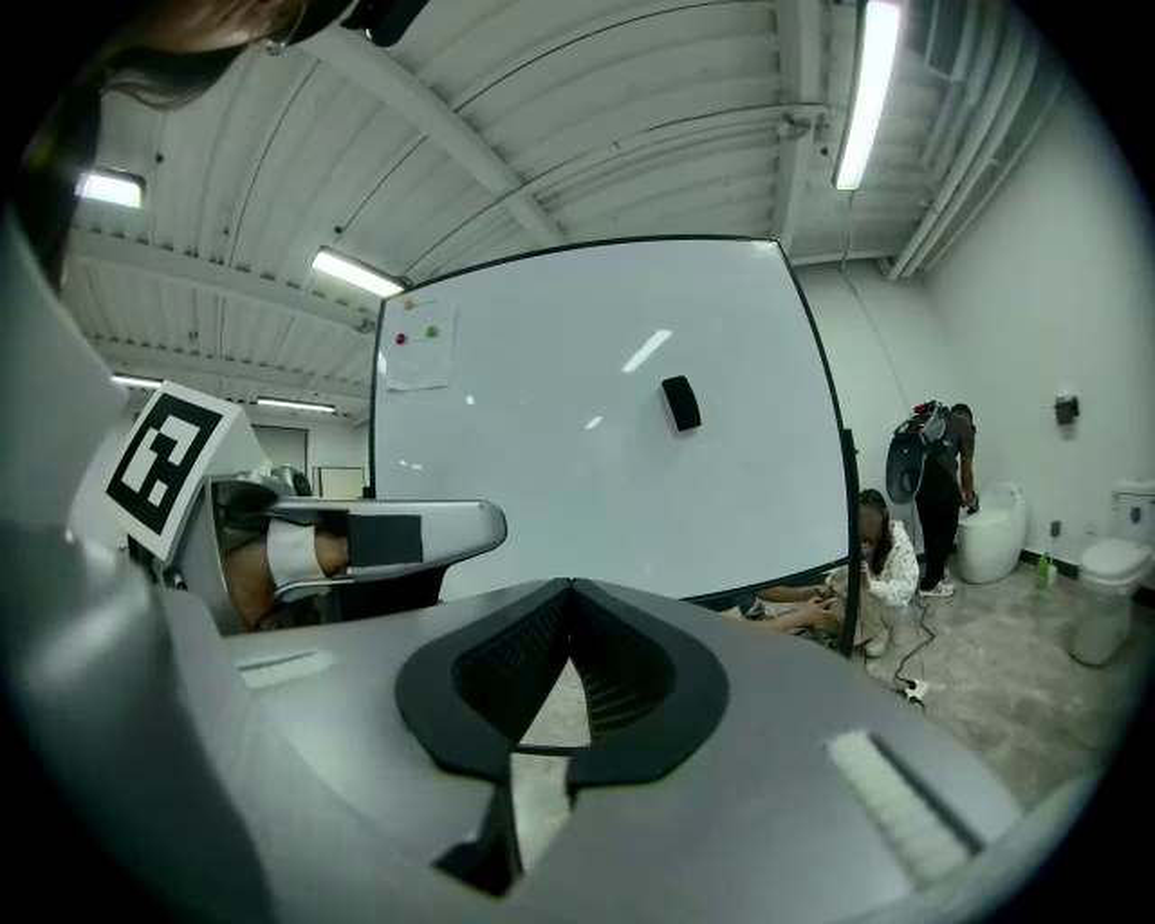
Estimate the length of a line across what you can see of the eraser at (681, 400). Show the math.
True size ≈ 10.3 cm
Edges: (673, 378), (691, 429)
Apparent size = sqrt((691 - 673)^2 + (429 - 378)^2) = 54 px
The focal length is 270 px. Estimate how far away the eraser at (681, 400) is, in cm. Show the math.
Depth = focal length * true size / apparent size = 270 * 10.3 / 54 = 51.5 cm
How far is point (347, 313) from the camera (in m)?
1.646
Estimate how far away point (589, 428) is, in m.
0.520
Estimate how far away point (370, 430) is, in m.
0.550
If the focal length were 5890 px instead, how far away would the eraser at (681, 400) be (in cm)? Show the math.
Depth = focal length * true size / apparent size = 5890 * 10.3 / 54 = 1123.5 cm
